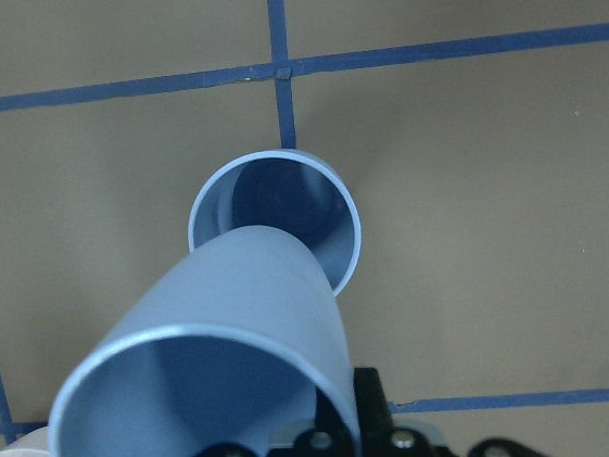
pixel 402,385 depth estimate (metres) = 0.356
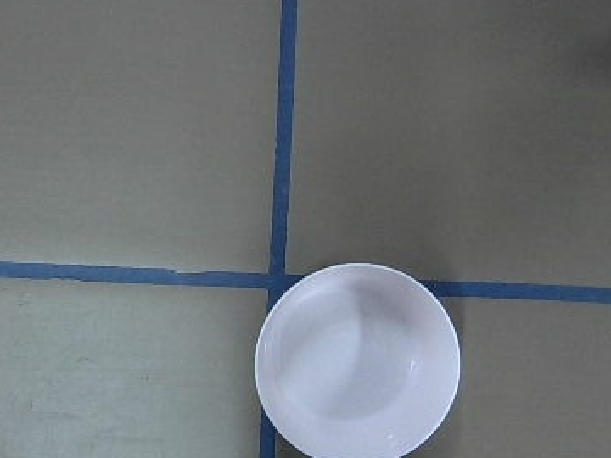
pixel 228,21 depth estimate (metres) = 0.496
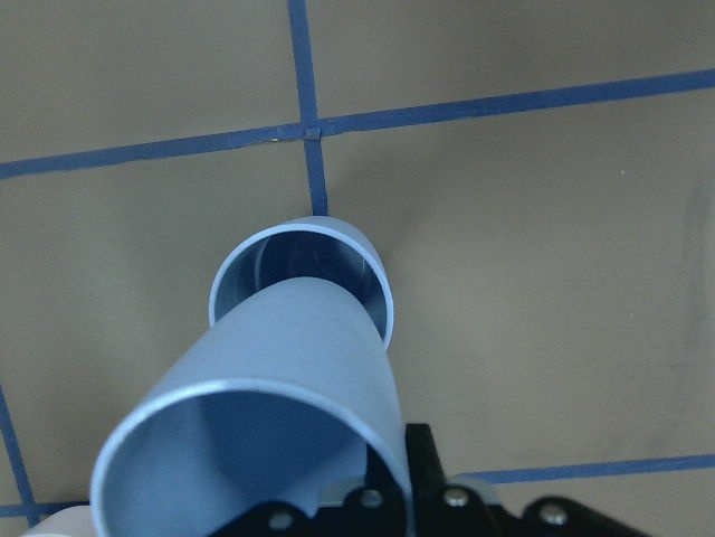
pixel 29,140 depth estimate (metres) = 0.316
